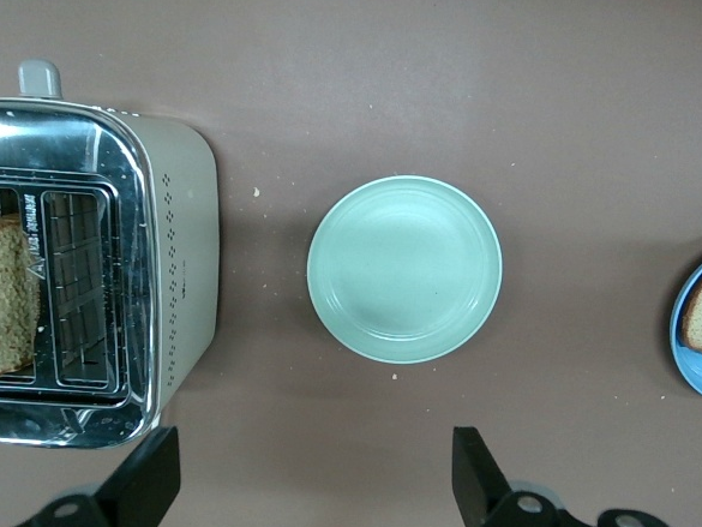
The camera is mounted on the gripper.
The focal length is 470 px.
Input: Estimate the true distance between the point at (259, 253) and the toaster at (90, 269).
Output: 177 mm.
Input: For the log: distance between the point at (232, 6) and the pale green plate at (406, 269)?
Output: 309 mm.
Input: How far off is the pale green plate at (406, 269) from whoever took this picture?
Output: 493 mm.
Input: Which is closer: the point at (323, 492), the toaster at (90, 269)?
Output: The toaster at (90, 269).
